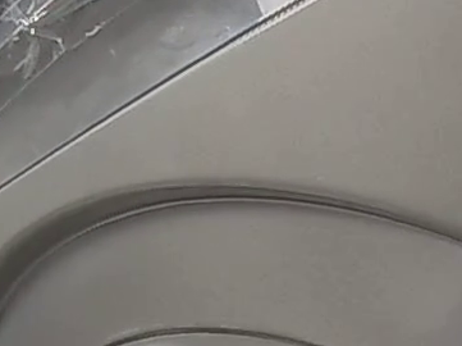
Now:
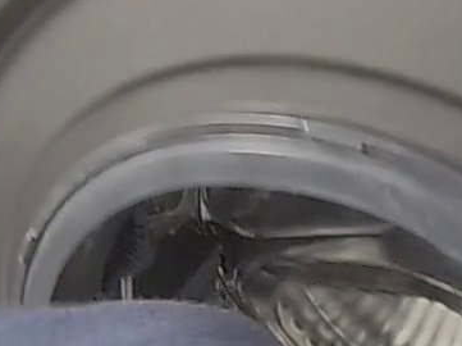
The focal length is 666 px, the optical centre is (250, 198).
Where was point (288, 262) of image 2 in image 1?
out of view
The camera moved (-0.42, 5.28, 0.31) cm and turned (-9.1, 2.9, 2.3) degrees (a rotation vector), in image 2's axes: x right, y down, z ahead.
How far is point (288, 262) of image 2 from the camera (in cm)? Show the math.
Same point in image 1: out of view, so can't triangulate
Depth by eye: about 60.7 cm
